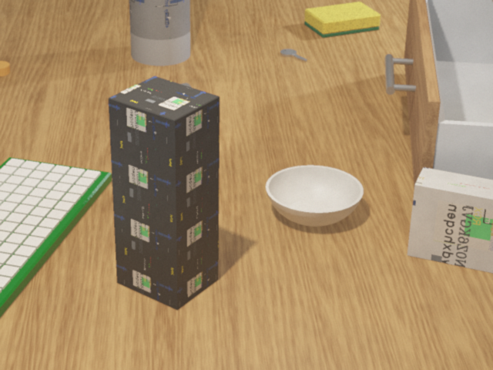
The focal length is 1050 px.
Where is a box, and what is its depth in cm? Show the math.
Location: (166, 189)
Endpoints: (162, 303), (164, 78)
Apparent size = sqrt((164 - 162)^2 + (303 - 78)^2) = 225 px
Actual size: about 21.4 cm
Depth = focal length * actual size / apparent size = 1050 * 21.4 / 225 = 99.9 cm
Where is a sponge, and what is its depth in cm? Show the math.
Location: (342, 19)
Endpoints: (305, 24), (380, 14)
Apparent size = sqrt((380 - 305)^2 + (24 - 14)^2) = 76 px
Actual size: about 11.9 cm
Depth = focal length * actual size / apparent size = 1050 * 11.9 / 76 = 164.4 cm
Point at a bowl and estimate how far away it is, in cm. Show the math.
Location: (314, 194)
Endpoints: (268, 196), (361, 196)
Apparent size = 361 - 268 = 93 px
Actual size: about 10.3 cm
Depth = focal length * actual size / apparent size = 1050 * 10.3 / 93 = 116.3 cm
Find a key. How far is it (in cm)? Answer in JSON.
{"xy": [291, 54], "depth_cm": 157.7}
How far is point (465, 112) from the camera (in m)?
1.36
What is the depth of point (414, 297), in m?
1.03
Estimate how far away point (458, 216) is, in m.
1.06
